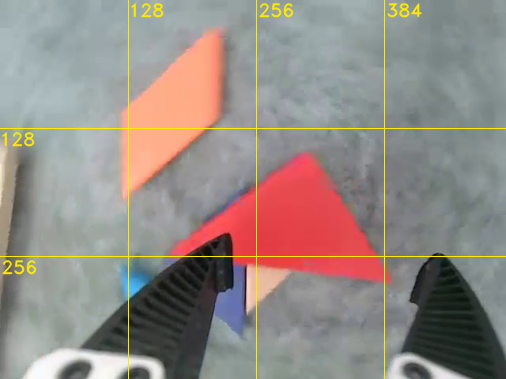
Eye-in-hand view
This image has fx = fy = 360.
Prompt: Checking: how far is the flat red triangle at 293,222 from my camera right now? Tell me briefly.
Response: Looks like 15.1 cm.

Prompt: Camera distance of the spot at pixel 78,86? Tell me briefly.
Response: 14.1 cm from the camera.

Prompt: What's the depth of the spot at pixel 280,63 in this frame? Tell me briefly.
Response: I'd say 14.6 cm.

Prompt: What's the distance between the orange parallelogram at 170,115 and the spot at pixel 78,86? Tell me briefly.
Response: Straight line: 3.9 cm.

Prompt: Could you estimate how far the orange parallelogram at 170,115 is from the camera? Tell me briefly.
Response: It's 13.7 cm away.

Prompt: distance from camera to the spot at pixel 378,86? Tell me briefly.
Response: 15.1 cm.

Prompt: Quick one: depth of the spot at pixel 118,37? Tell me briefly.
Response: That's 13.9 cm.

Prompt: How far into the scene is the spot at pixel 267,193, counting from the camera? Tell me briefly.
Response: I'd estimate 14.9 cm.

